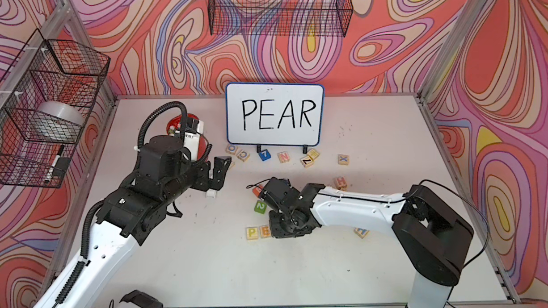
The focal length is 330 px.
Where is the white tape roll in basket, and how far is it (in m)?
(53, 120), 0.708 m
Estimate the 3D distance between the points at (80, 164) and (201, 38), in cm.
56.9
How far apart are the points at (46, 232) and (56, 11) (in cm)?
61.0
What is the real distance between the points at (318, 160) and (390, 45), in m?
0.47
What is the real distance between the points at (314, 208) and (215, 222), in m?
0.39
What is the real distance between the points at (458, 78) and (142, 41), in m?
1.04
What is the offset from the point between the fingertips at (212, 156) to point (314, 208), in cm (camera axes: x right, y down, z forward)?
21.1, 8.8, -12.1
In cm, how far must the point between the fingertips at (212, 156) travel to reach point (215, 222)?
26.7
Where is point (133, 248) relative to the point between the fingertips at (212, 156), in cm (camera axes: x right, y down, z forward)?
-8.4, 11.4, -25.8
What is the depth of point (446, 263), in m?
0.46
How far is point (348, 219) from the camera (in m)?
0.58
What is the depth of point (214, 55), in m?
1.14
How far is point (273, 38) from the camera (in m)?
1.09
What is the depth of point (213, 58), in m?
1.14
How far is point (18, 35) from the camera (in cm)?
77.2
